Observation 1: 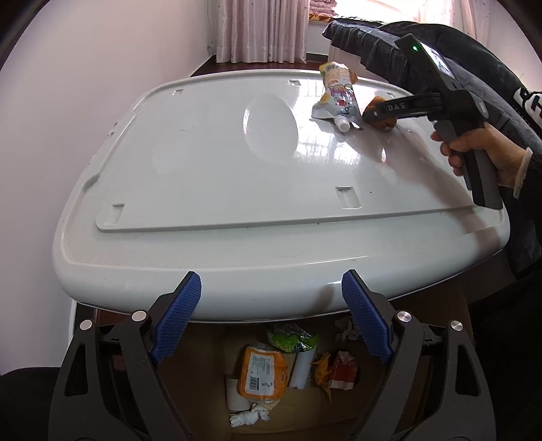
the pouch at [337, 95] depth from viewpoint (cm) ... 25.2
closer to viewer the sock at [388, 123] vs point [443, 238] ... point [443, 238]
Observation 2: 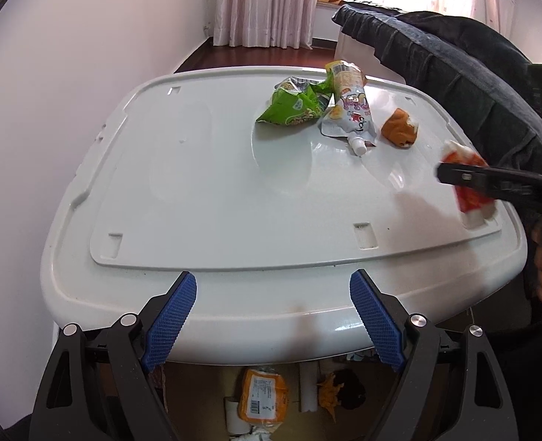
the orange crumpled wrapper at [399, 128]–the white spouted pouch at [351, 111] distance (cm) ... 7.2
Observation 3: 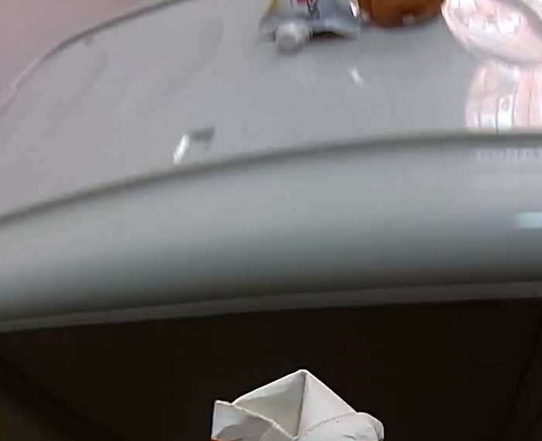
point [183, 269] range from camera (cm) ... 18.4
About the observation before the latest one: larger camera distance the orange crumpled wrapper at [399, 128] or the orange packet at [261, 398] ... orange packet
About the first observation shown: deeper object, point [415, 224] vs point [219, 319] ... point [415, 224]
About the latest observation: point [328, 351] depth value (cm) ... 22.8
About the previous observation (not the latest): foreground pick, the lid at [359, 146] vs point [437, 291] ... point [437, 291]
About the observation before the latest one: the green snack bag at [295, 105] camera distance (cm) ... 22.9
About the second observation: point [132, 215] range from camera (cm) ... 18.9
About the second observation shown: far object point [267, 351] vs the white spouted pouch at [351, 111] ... white spouted pouch at [351, 111]
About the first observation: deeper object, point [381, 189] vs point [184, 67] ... point [184, 67]
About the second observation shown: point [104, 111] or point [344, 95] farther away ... point [104, 111]
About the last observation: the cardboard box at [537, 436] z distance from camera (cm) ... 18.1
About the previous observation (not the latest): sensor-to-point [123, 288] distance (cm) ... 15.1
